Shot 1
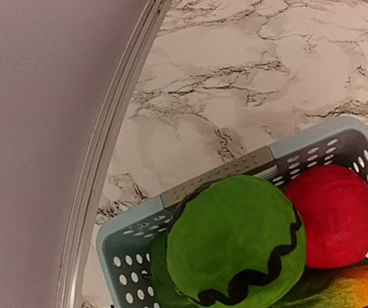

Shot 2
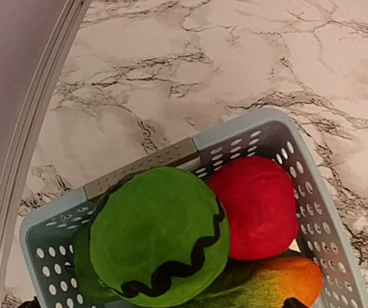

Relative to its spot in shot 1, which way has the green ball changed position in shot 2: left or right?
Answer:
Left
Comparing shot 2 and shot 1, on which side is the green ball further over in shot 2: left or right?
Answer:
Left
